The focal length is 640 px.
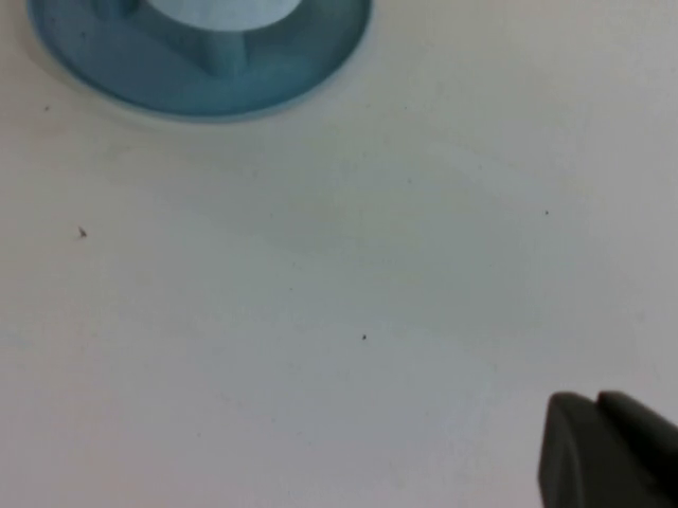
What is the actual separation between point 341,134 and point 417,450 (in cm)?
16.6

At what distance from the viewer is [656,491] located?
3.30 inches

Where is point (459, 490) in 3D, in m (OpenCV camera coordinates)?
(0.052, 0.095, 0.275)

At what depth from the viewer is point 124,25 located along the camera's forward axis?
1.153ft

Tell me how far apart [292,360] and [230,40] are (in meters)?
0.170

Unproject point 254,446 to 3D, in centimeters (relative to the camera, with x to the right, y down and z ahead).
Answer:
(-3.5, 7.6, 27.3)

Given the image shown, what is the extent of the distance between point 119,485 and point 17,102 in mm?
200

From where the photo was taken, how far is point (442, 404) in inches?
11.36

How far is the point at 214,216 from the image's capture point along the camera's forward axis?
315 millimetres

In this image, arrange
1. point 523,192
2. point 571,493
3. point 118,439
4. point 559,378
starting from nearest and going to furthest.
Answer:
1. point 571,493
2. point 118,439
3. point 559,378
4. point 523,192

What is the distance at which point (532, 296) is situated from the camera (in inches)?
12.39

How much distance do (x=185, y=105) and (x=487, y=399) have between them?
0.209 m

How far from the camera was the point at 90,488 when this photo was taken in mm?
260

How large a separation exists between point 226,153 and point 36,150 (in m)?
0.092

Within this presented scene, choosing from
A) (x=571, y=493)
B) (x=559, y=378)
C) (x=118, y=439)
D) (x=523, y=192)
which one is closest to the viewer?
(x=571, y=493)

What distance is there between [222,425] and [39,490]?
0.075 meters

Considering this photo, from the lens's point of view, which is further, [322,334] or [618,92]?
[618,92]

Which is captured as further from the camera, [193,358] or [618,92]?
[618,92]

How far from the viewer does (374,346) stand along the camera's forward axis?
11.66 inches

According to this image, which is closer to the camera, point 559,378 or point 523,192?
point 559,378

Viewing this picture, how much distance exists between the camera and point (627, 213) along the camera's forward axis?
0.340 meters

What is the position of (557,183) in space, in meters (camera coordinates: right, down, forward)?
(0.117, -0.045, 0.343)

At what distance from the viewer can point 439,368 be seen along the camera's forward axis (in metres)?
0.295
